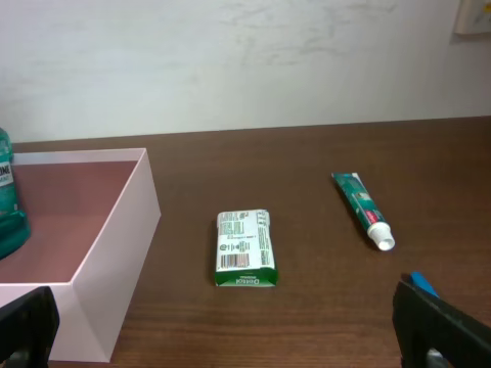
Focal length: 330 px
Find the true width of the green soap packet at (244, 269). Use mm. Digits only. Answer: 51
dist the green soap packet at (244, 269) to the teal toothpaste tube at (349, 183)? Use mm. Digits only. Answer: 199
Given the green soap packet at (244, 269) and the teal toothpaste tube, return the one closer to the camera. Answer: green soap packet
